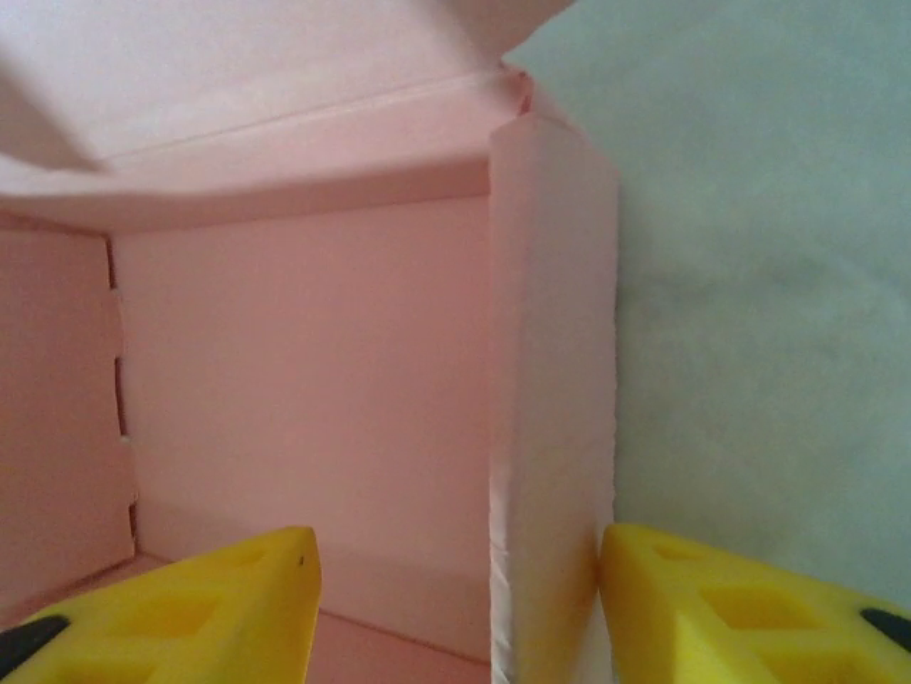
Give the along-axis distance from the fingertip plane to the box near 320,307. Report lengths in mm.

57 mm or so.

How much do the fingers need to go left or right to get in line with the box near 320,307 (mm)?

About 33 mm to the left.

